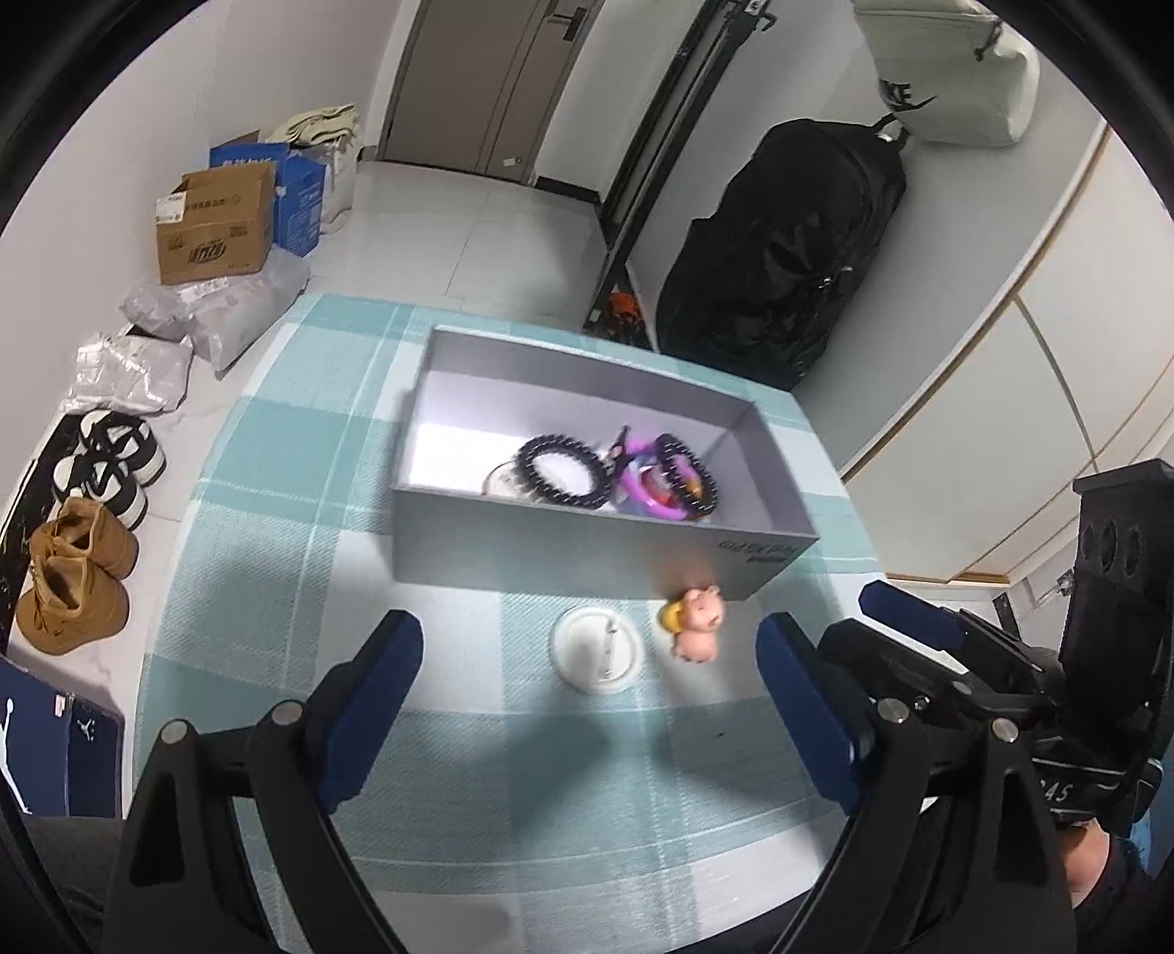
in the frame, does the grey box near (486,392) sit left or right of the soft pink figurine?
left
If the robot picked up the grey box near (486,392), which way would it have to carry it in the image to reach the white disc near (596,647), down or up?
down
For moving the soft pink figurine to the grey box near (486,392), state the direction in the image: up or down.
up
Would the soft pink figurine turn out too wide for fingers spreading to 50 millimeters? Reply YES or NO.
NO
